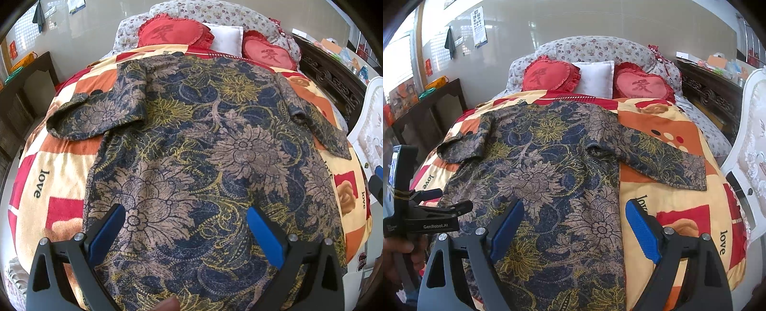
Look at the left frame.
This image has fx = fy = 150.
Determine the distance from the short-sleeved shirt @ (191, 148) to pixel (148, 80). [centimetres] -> The straight-line distance between the short-sleeved shirt @ (191, 148) and pixel (148, 80) is 19.2 cm.
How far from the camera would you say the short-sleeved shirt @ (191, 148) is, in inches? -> The short-sleeved shirt @ (191, 148) lies at roughly 8.5 in from the camera.
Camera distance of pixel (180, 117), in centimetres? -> Pixel (180, 117) is at a depth of 25.1 cm.
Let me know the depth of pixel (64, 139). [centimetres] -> Seen from the camera, pixel (64, 139) lies at a depth of 20.6 cm.
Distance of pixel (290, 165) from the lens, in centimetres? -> Pixel (290, 165) sits 20.0 cm from the camera.
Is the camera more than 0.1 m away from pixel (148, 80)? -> yes
